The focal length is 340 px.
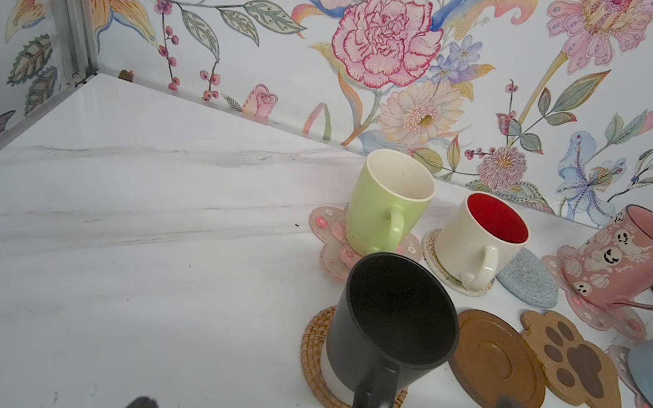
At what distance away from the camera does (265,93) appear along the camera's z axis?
582 mm

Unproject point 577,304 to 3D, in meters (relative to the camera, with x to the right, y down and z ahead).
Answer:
(0.354, 0.134, 0.480)

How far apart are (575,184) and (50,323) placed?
0.81m

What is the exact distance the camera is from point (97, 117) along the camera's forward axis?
45.3 centimetres

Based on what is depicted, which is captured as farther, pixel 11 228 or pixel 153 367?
pixel 11 228

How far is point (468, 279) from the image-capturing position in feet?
1.32

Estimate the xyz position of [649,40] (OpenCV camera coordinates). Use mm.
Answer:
(469, -220, 513)

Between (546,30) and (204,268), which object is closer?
(204,268)

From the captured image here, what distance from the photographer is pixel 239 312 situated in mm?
321

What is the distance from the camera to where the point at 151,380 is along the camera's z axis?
10.23 inches

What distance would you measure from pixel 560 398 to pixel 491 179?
1.280ft

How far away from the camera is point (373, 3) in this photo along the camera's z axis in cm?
50.2

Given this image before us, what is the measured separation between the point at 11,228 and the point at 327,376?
12.28 inches

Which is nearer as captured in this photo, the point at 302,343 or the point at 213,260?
the point at 302,343

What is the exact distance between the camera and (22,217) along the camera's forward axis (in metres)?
0.32

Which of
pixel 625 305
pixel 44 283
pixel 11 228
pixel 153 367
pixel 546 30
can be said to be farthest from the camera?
pixel 546 30

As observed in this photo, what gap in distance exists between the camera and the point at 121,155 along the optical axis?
417 mm

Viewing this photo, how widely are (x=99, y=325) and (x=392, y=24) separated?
502mm

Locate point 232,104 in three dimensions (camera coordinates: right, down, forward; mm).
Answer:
(-161, -157, 595)

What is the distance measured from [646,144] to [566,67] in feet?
0.73

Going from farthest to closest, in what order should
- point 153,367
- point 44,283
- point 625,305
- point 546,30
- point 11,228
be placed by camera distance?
point 546,30 > point 625,305 > point 11,228 > point 44,283 > point 153,367

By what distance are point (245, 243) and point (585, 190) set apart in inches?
26.22

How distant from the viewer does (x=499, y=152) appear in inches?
24.88
